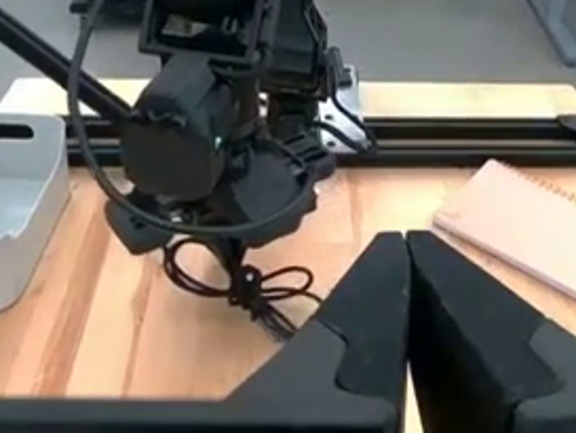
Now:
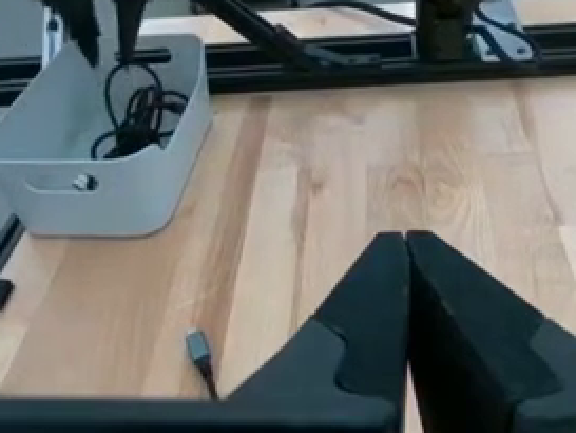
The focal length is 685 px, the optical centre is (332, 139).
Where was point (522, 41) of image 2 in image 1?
[361, 132]
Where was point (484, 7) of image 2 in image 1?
[331, 98]
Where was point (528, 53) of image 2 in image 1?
[365, 146]
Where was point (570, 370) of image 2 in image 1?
on the gripper
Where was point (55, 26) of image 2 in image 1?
out of view
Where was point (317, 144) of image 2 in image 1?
hidden
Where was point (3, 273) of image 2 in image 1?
out of view
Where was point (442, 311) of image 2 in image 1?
on the gripper
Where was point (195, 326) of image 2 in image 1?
hidden
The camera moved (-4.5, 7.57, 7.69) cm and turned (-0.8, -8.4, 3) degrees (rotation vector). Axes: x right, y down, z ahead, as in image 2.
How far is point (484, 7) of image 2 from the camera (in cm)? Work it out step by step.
Same point in image 1: (331, 98)
Lens distortion: small
Without the rotation = (331, 98) rotated by (0.8, 8.4, -3) degrees = (430, 85)
Disparity in y = 85 - 7 = 78 px
Pixels from centre = 85 - 139 = -54 px
Depth = (focal length * move down - pixels from centre * move ahead) / disparity = (685 * 7.57 - (-54) * 7.69) / 78 = (5185.45 - (-415.26)) / 78 = 5600.71 / 78 = 71.8 cm
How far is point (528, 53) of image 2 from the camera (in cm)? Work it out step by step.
Same point in image 1: (365, 146)
Lens distortion: small
Without the rotation = (365, 146) rotated by (0.8, 8.4, -3) degrees = (467, 132)
Disparity in y = 132 - 53 = 79 px
Pixels from centre = 132 - 139 = -7 px
Depth = (focal length * move down - pixels from centre * move ahead) / disparity = (685 * 7.57 - (-7) * 7.69) / 79 = (5185.45 - (-53.83)) / 79 = 5239.28 / 79 = 66.3 cm
